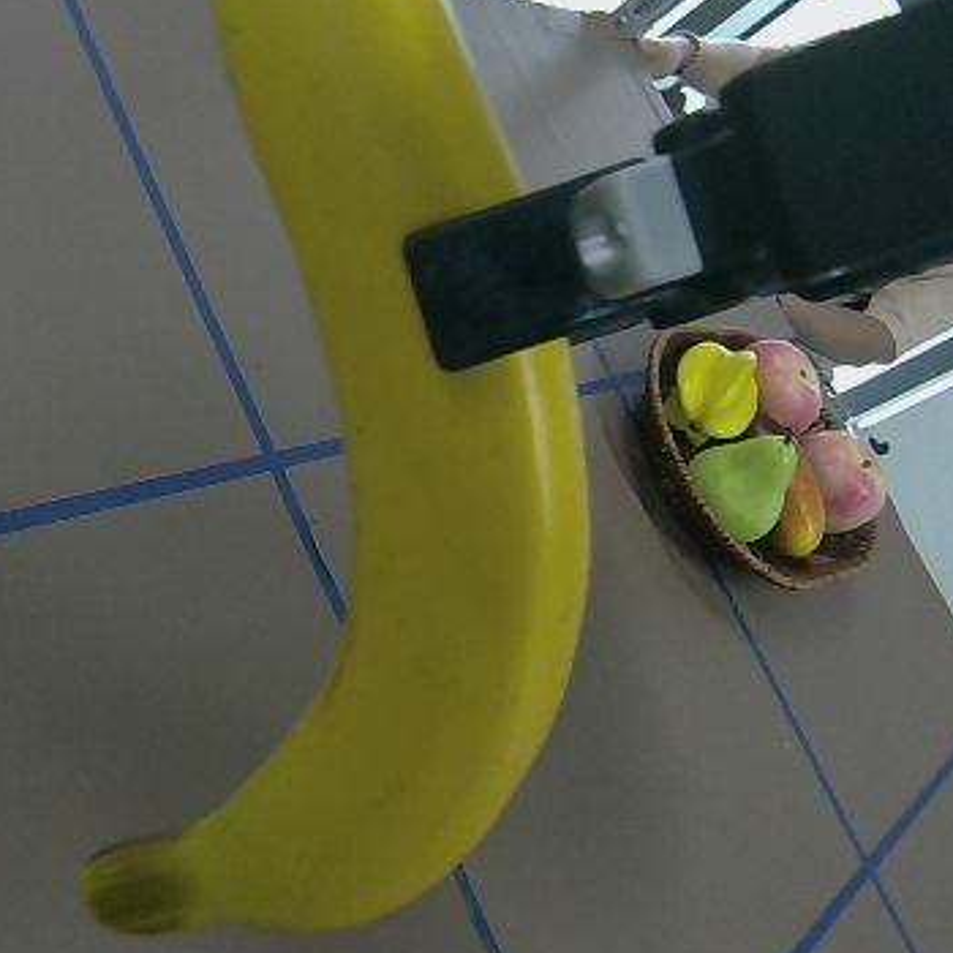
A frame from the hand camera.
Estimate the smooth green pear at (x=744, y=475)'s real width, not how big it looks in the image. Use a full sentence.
The smooth green pear at (x=744, y=475) is roughly 6.5 cm across.

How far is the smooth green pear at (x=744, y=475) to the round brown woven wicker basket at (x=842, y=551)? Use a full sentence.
The estimated distance from the round brown woven wicker basket at (x=842, y=551) to the smooth green pear at (x=744, y=475) is 18.6 cm.

